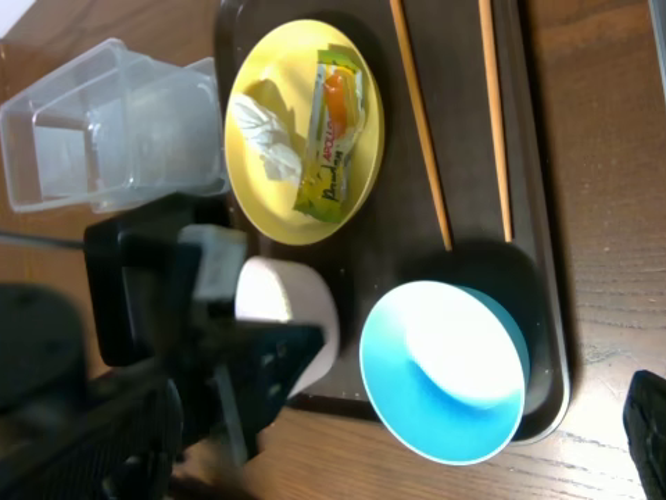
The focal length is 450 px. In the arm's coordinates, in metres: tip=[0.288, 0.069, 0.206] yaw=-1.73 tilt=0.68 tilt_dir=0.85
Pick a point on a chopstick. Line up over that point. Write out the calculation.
Chopstick: at (418, 106)
Where the gripper would land: (597, 281)
Gap right in the picture ≈ -0.124 m
Gap up in the picture ≈ 0.117 m
Picture right, in the arm's axes = (cos(yaw), sin(yaw)) = (cos(-1.73), sin(-1.73)) = (-0.159, -0.987)
Picture up, in the arm's axes = (-sin(yaw), cos(yaw)) = (0.987, -0.159)
Move = gap right × picture right + gap up × picture up = -0.124 × (-0.159, -0.987) + 0.117 × (0.987, -0.159) = (0.135, 0.104) m
Target = tip + move = (0.288, 0.069) + (0.135, 0.104) = (0.423, 0.173) m
Distance to move = √(0.135² + 0.104²) = 0.170 m
Lined up to begin with (within 0.02 m)? 0.170 ≥ 0.02, so no
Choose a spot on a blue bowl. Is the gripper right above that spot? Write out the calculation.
Blue bowl: at (443, 340)
Where the gripper would land: (597, 281)
Gap right in the picture ≈ -0.103 m
Gap up in the picture ≈ -0.053 m
Picture right, in the arm's axes = (cos(yaw), sin(yaw)) = (cos(-1.73), sin(-1.73)) = (-0.159, -0.987)
Picture up, in the arm's axes = (-sin(yaw), cos(yaw)) = (0.987, -0.159)
Move = gap right × picture right + gap up × picture up = -0.103 × (-0.159, -0.987) + (-0.053) × (0.987, -0.159) = (-0.036, 0.110) m
Target = tip + move = (0.288, 0.069) + (-0.036, 0.110) = (0.252, 0.179) m
Distance to move = √((-0.036)² + 0.110²) = 0.116 m
Lined up (within 0.02 m)? 0.116 ≥ 0.02, so no
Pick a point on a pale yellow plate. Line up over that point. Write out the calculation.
Pale yellow plate: at (276, 75)
Where the gripper would land: (597, 281)
Gap right in the picture ≈ -0.270 m
Gap up in the picture ≈ 0.160 m
Picture right, in the arm's axes = (cos(yaw), sin(yaw)) = (cos(-1.73), sin(-1.73)) = (-0.159, -0.987)
Picture up, in the arm's axes = (-sin(yaw), cos(yaw)) = (0.987, -0.159)
Move = gap right × picture right + gap up × picture up = -0.270 × (-0.159, -0.987) + 0.160 × (0.987, -0.159) = (0.201, 0.241) m
Target = tip + move = (0.288, 0.069) + (0.201, 0.241) = (0.489, 0.310) m
Distance to move = √(0.201² + 0.241²) = 0.314 m
Lined up to begin with (within 0.02 m)? 0.314 ≥ 0.02, so no
